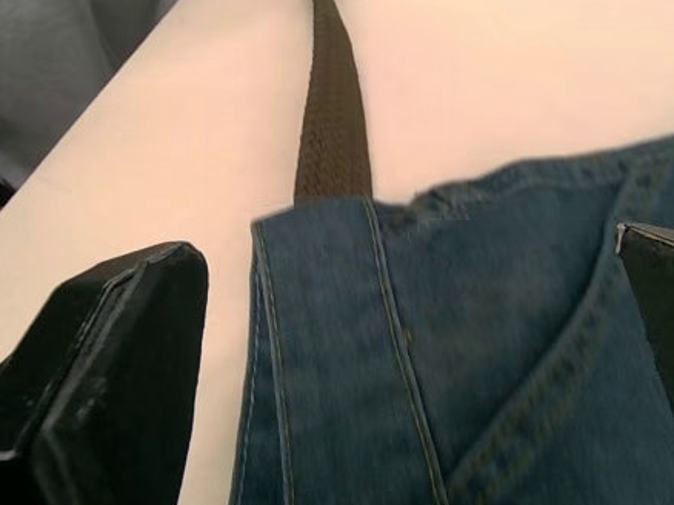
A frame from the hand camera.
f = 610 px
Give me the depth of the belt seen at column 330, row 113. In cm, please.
24.0 centimeters
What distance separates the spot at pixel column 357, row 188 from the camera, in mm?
231 millimeters
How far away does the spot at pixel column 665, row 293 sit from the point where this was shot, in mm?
84 millimeters
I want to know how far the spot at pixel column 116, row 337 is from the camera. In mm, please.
67 millimeters
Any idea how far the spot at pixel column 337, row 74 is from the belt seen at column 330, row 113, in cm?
2.3 centimeters
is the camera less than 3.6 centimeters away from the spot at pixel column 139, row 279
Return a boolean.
false
